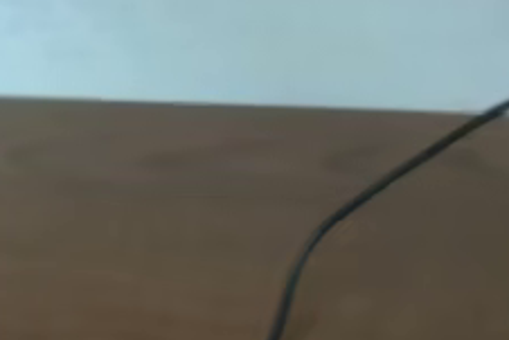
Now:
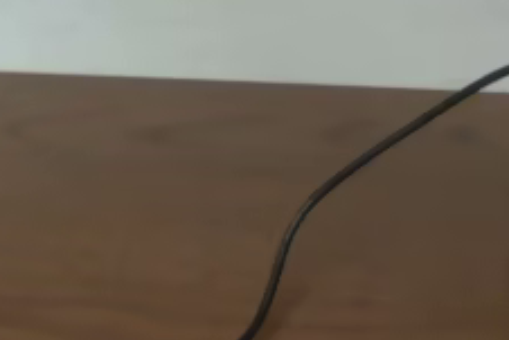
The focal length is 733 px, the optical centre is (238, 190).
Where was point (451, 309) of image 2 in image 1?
[460, 339]
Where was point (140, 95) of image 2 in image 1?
[148, 121]
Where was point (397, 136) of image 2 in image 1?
[404, 161]
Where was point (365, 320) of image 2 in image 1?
out of view
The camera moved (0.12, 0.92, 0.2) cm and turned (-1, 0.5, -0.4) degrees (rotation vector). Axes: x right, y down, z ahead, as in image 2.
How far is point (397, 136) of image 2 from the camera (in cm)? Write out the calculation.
Same point in image 1: (404, 161)
Lens distortion: small
Corrected for the turn = (404, 161) rotated by (1, -0.5, 0.4) degrees = (398, 149)
Parallax in y = 149 - 136 = 13 px
Pixels from centre = 149 - 190 = -41 px
Depth = (focal length * move down - pixels from centre * move ahead) / parallax = (733 * 0.92 - (-41) * 0.2) / 13 = (674.36 - (-8.2)) / 13 = 682.56 / 13 = 52.5 cm
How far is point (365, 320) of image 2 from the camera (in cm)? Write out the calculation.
Same point in image 1: out of view, so can't triangulate
Depth by eye ≈ 36.3 cm
